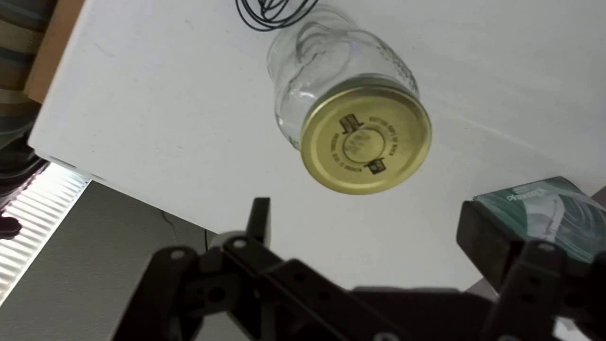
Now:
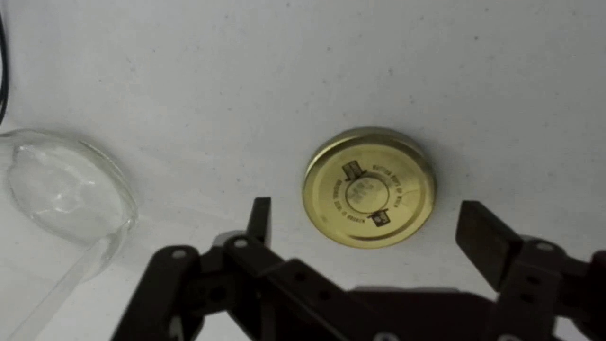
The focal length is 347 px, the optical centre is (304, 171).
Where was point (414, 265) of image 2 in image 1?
[494, 104]
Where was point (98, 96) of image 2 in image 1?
out of view
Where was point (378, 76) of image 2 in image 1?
out of view
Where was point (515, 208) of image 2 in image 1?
[550, 67]
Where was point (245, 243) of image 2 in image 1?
on the gripper
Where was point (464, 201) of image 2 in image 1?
on the gripper
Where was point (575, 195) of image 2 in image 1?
[577, 59]
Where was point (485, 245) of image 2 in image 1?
on the gripper
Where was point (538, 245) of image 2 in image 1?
on the gripper
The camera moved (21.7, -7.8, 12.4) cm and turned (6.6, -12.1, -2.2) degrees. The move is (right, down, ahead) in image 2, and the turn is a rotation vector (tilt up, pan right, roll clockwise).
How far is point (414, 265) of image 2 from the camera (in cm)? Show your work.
In image 1: (494, 104)
Lens distortion: small
Without the rotation = (494, 104) rotated by (-6.6, 12.1, 2.2) degrees = (601, 147)
Parallax in x = 601 - 414 = 187 px
Pixels from centre = 601 - 304 = 297 px
Depth = (focal length * move right - pixels from centre * move ahead) / parallax = (347 * 21.7 - 297 * 12.4) / 187 = (7529.9 - 3682.8) / 187 = 3847.1 / 187 = 20.6 cm
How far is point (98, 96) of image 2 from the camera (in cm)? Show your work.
In image 1: out of view, so can't triangulate
Depth by eye: about 17.7 cm
